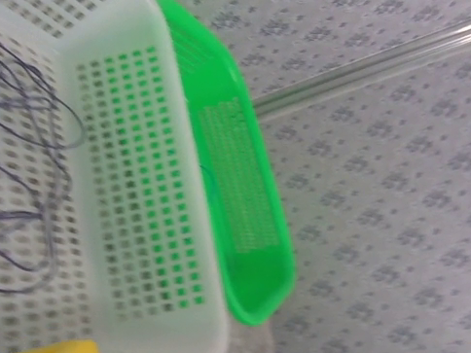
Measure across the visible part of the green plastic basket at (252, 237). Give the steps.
True span ~ 37.8 cm
Edge pixels: (200, 22), (269, 315)
Span in pixels = sqrt((269 - 200)**2 + (315 - 22)**2) = 301 px
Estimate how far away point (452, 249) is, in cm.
70.7
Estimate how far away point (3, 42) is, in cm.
30.5
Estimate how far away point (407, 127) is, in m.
0.77
